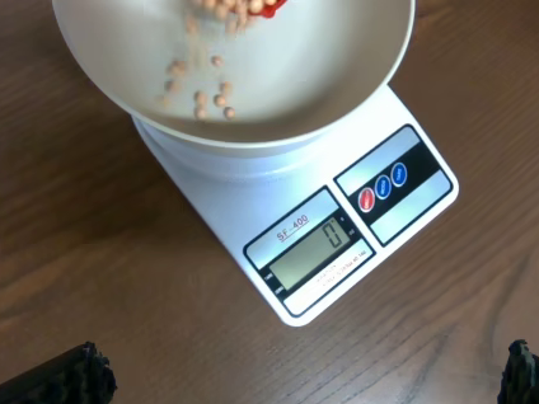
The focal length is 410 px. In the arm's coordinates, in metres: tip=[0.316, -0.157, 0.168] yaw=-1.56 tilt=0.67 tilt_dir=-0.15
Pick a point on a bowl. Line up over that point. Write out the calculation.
Bowl: pixel (319, 76)
Where the gripper would land: (272, 335)
Offset right in the picture ~ 0.022 m
Offset up in the picture ~ 0.157 m
Picture right, in the arm's axes = (cos(yaw), sin(yaw)) = (cos(-1.56), sin(-1.56)) = (0.011, -1.000)
Picture up, in the arm's axes = (-sin(yaw), cos(yaw)) = (1.000, 0.011)
Move = offset right * picture right + offset up * picture up = 0.022 * (0.011, -1.000) + 0.157 * (1.000, 0.011) = (0.157, -0.020) m
Goal = tip + move = (0.316, -0.157) + (0.157, -0.020) = (0.473, -0.177) m
Length of the move = sqrt(0.157**2 + (-0.020)**2) = 0.158 m
Lined up before moving (within 0.02 m)? 0.158 >= 0.02, so no
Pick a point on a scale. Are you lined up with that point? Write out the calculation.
Scale: pixel (408, 216)
Where the gripper would land: (272, 335)
Offset right in the picture ~ 0.087 m
Offset up in the picture ~ 0.079 m
Picture right, in the arm's axes = (cos(yaw), sin(yaw)) = (cos(-1.56), sin(-1.56)) = (0.011, -1.000)
Picture up, in the arm's axes = (-sin(yaw), cos(yaw)) = (1.000, 0.011)
Move = offset right * picture right + offset up * picture up = 0.087 * (0.011, -1.000) + 0.079 * (1.000, 0.011) = (0.080, -0.086) m
Goal = tip + move = (0.316, -0.157) + (0.080, -0.086) = (0.396, -0.243) m
Length of the move = sqrt(0.080**2 + (-0.086)**2) = 0.117 m
Lined up (within 0.02 m)? 0.117 >= 0.02, so no
